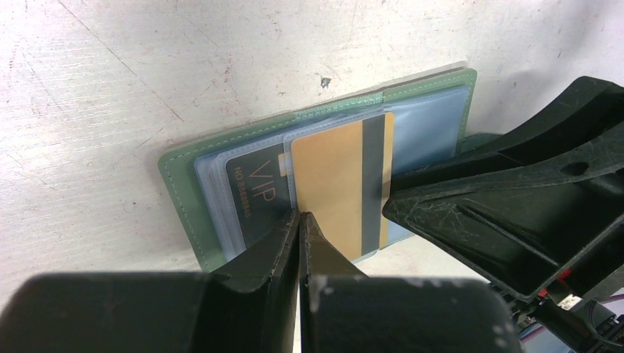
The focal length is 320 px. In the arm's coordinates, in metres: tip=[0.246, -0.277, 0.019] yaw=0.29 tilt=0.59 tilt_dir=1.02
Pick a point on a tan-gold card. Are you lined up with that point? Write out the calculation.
Tan-gold card: pixel (334, 180)
Spot straight below the gripper: (288, 202)
Gap right in the image ≈ 0.020 m
Gap up in the image ≈ 0.013 m
Image right, in the arm's axes = (cos(yaw), sin(yaw)) = (cos(0.29), sin(0.29)) = (0.958, 0.286)
Image up, in the arm's axes = (-sin(yaw), cos(yaw)) = (-0.286, 0.958)
Move = gap right × image right + gap up × image up = 0.020 × (0.958, 0.286) + 0.013 × (-0.286, 0.958) = (0.015, 0.018) m
New position = tip + move = (0.246, -0.277) + (0.015, 0.018) = (0.261, -0.259) m
Length of the move = √(0.015² + 0.018²) = 0.023 m
Lined up (within 0.02 m)? 0.023 ≥ 0.02, so no
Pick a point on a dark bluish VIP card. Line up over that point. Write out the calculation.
Dark bluish VIP card: pixel (253, 193)
Spot straight below the gripper: (288, 202)
Gap right in the image ≈ -0.019 m
Gap up in the image ≈ 0.015 m
Image right, in the arm's axes = (cos(yaw), sin(yaw)) = (cos(0.29), sin(0.29)) = (0.958, 0.286)
Image up, in the arm's axes = (-sin(yaw), cos(yaw)) = (-0.286, 0.958)
Move = gap right × image right + gap up × image up = -0.019 × (0.958, 0.286) + 0.015 × (-0.286, 0.958) = (-0.022, 0.009) m
New position = tip + move = (0.246, -0.277) + (-0.022, 0.009) = (0.224, -0.268) m
Length of the move = √((-0.022)² + 0.009²) = 0.024 m
Lined up already (within 0.02 m)? 0.024 ≥ 0.02, so no
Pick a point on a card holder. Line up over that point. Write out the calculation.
Card holder: pixel (180, 193)
Spot straight below the gripper: (288, 202)
Gap right in the image ≈ -0.048 m
Gap up in the image ≈ 0.020 m
Image right, in the arm's axes = (cos(yaw), sin(yaw)) = (cos(0.29), sin(0.29)) = (0.958, 0.286)
Image up, in the arm's axes = (-sin(yaw), cos(yaw)) = (-0.286, 0.958)
Move = gap right × image right + gap up × image up = -0.048 × (0.958, 0.286) + 0.020 × (-0.286, 0.958) = (-0.052, 0.005) m
New position = tip + move = (0.246, -0.277) + (-0.052, 0.005) = (0.194, -0.272) m
Length of the move = √((-0.052)² + 0.005²) = 0.052 m
Lined up already (within 0.02 m)? 0.052 ≥ 0.02, so no
